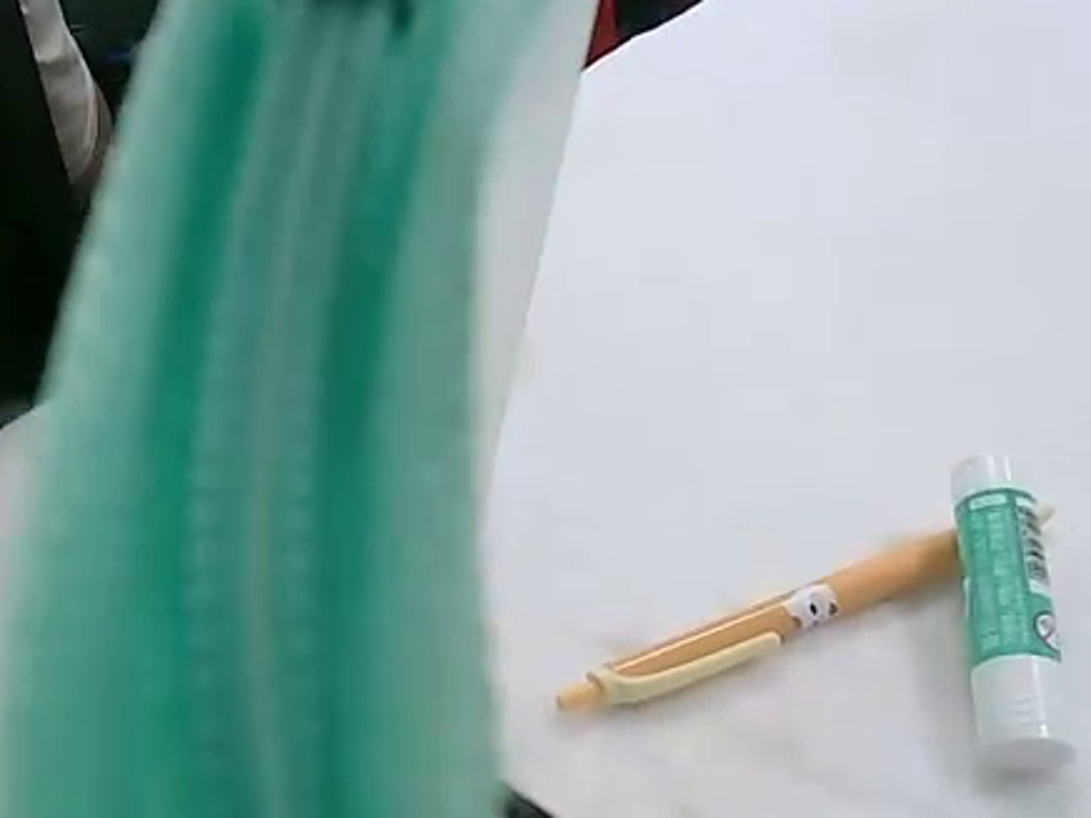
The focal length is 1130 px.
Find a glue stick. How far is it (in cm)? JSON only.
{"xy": [1012, 624], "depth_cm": 27.0}
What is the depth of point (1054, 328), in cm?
34.6
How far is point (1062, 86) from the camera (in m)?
0.415
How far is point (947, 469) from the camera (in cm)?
32.4
